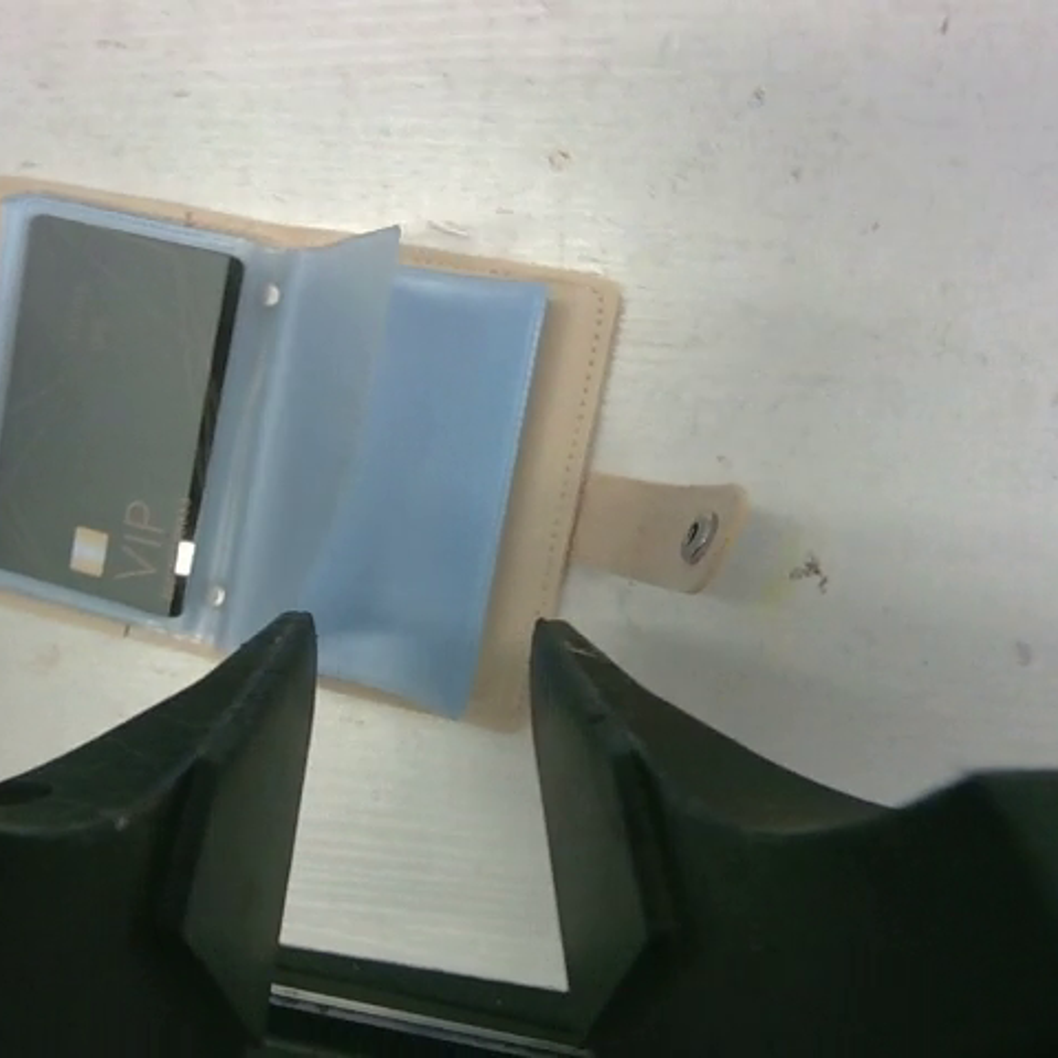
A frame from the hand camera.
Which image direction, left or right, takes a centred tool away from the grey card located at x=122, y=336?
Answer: Right.
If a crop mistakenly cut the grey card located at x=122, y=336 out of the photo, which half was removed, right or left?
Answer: Left.
